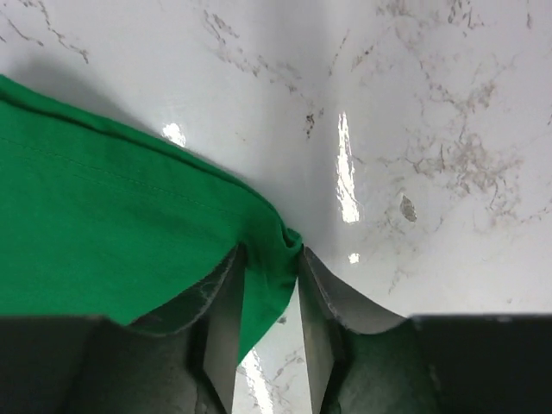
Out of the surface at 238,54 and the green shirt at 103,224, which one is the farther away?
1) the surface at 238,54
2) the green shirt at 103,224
2) the green shirt at 103,224
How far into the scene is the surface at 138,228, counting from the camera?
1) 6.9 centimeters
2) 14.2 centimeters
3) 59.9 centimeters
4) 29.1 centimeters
2) 14.2 centimeters
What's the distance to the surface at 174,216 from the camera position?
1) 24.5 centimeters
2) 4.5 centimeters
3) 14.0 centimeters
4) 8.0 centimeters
3) 14.0 centimeters
